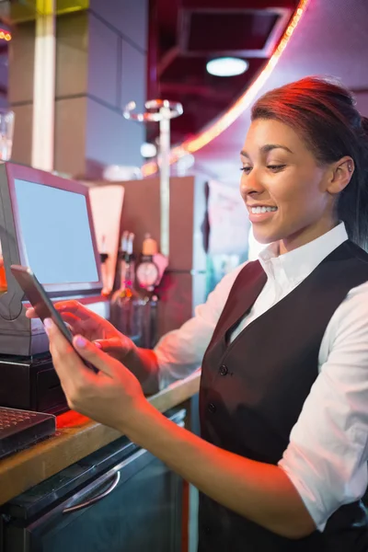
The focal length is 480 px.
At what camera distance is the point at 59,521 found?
89cm

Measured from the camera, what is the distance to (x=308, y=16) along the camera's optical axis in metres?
1.87

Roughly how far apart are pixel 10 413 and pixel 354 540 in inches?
26.4

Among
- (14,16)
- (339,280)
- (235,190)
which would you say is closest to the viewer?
(339,280)

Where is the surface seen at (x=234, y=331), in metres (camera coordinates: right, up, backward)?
(0.11, -0.12, -1.00)

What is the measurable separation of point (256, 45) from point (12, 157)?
370cm

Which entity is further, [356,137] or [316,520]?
[356,137]

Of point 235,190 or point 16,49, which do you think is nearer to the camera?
point 235,190

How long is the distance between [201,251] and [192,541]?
0.98 metres

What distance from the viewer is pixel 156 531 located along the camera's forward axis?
1332 mm

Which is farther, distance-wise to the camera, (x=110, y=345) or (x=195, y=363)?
(x=195, y=363)

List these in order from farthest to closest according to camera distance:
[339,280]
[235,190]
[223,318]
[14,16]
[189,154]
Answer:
[189,154] → [14,16] → [235,190] → [223,318] → [339,280]

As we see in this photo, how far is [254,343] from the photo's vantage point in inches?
34.9

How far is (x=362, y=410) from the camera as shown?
0.71 meters

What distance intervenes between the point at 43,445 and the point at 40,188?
1.89ft

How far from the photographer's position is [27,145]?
7.91ft

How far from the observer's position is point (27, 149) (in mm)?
2410

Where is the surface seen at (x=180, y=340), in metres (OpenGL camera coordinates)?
(-0.01, -0.17, -1.23)

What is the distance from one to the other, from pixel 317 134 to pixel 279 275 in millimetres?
286

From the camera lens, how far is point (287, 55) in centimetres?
205

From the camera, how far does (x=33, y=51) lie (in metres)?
2.37

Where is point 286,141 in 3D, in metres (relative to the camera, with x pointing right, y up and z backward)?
(0.18, 0.24, -0.86)

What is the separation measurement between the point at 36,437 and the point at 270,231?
1.85ft
